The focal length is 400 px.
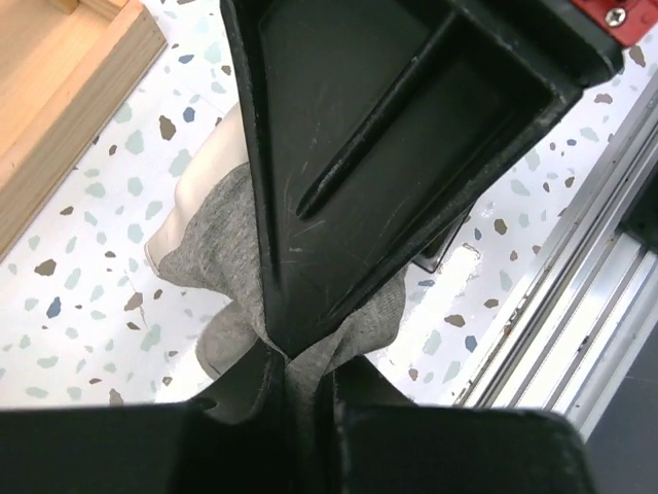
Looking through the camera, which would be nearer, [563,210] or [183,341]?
[183,341]

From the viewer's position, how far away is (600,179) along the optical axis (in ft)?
1.317

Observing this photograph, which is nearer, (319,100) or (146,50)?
(319,100)

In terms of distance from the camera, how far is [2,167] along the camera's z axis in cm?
32.7

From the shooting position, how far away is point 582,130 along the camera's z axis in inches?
16.07

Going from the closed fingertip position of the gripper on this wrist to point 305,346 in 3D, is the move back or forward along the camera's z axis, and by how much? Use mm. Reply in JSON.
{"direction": "back", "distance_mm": 52}

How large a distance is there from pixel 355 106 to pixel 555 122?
37 millimetres

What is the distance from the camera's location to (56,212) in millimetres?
376

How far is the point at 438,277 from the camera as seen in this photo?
1.252 feet

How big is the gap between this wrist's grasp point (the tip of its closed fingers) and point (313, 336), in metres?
0.053

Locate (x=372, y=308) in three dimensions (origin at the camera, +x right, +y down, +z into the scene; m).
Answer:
(0.010, 0.015, 0.105)

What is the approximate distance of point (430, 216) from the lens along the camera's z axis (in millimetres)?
79

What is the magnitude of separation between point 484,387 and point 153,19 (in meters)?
0.461

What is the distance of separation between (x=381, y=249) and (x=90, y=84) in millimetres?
373

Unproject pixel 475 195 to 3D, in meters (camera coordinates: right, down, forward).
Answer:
(0.026, -0.010, 0.074)

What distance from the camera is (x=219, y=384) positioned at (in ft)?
0.276

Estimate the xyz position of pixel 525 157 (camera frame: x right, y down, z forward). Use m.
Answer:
(0.192, -0.093, 0.403)

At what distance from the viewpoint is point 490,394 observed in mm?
370

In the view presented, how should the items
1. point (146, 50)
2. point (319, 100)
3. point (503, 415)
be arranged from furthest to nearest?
point (146, 50)
point (319, 100)
point (503, 415)

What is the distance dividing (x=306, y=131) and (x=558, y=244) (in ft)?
1.247

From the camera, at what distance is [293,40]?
0.081m

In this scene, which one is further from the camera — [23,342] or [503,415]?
[23,342]

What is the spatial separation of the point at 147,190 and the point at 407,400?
0.376 meters

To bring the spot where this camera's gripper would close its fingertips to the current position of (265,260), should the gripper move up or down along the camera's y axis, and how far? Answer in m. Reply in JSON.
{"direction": "up", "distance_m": 0.022}

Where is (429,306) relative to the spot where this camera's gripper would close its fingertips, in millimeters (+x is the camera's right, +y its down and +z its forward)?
(96, 28, 229)

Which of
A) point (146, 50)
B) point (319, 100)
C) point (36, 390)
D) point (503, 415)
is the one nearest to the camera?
point (503, 415)
